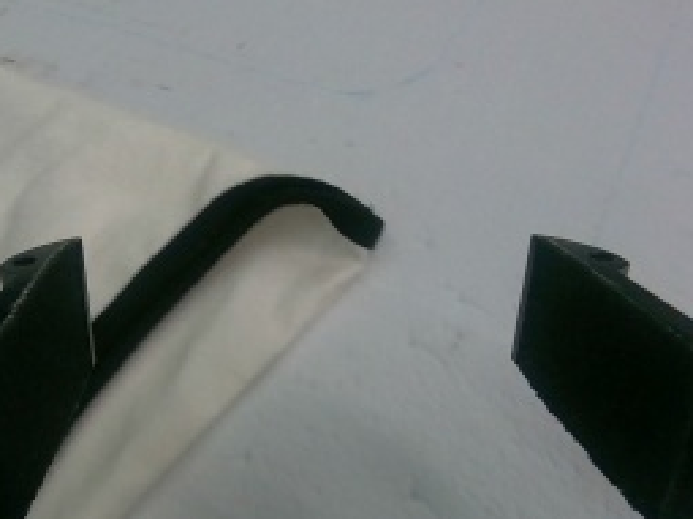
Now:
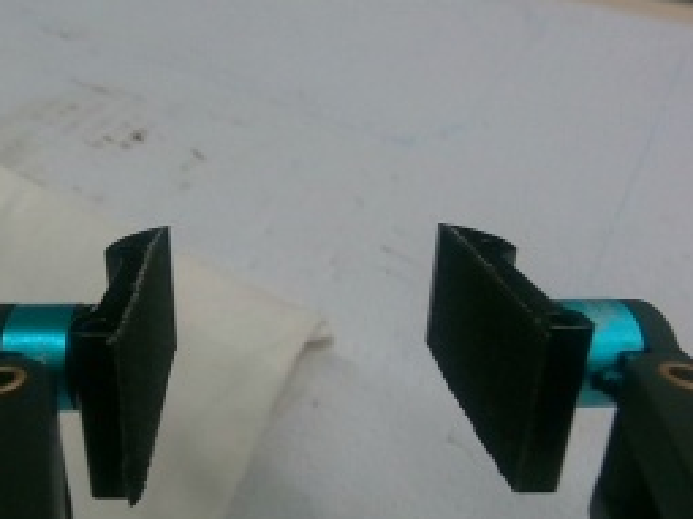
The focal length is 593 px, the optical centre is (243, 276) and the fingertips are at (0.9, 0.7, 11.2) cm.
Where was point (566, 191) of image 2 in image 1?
[559, 142]
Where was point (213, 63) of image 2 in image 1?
[137, 15]
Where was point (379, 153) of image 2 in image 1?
[332, 111]
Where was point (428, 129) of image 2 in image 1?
[391, 74]
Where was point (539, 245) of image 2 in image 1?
[527, 214]
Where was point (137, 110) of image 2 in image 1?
[47, 82]
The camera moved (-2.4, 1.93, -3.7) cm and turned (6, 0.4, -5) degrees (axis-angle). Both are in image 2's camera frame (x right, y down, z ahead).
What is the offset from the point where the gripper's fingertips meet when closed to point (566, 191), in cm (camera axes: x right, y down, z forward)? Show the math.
In image 1: (559, 142)
Lens distortion: small
Corrected for the turn = (559, 142) rotated by (-6, -0.4, 5) degrees = (556, 233)
Parallax in y = 233 − 191 = 42 px
Pixels from centre = 233 − 276 = -43 px
Depth = (focal length × move down − pixels from centre × move ahead) ÷ parallax = (593 × 1.93 − (-43) × (-3.7)) ÷ 42 = (1144.49 − 159.1) ÷ 42 = 985.39 ÷ 42 = 23.5 cm
Right of the camera = (x − centre x) × depth ÷ focal length = (566 − 243) × 23.5 ÷ 593 = 12.8 cm
Down from the camera = (y − centre y) × depth ÷ focal length = (191 − 276) × 23.5 ÷ 593 = -3.4 cm
From the fingertips = (right, down, depth) − fingertips = (12.8, -3.4, 23.5) − (0.9, 0.7, 11.2) = (11.9, -4.1, 12.3) cm
Between the fingers? no
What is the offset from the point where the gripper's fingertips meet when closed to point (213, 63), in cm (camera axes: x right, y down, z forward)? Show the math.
In image 1: (137, 15)
Lens distortion: small
Corrected for the turn = (137, 15) rotated by (-6, -0.4, 5) degrees = (157, 78)
Parallax in x = 157 − 213 = -56 px
Pixels from centre = 157 − 243 = -86 px
Depth = (focal length × move right − pixels from centre × move ahead) ÷ parallax = (593 × (-2.4) − (-86) × (-3.7)) ÷ (-56) = (-1423.2 − 318.2) ÷ (-56) = -1741.4 ÷ (-56) = 31.1 cm
Right of the camera = (x − centre x) × depth ÷ focal length = (213 − 243) × 31.1 ÷ 593 = -1.6 cm
Down from the camera = (y − centre y) × depth ÷ focal length = (63 − 276) × 31.1 ÷ 593 = -11.2 cm
From the fingertips = (right, down, depth) − fingertips = (-1.6, -11.2, 31.1) − (0.9, 0.7, 11.2) = (-2.5, -11.9, 19.9) cm
Between the fingers? no
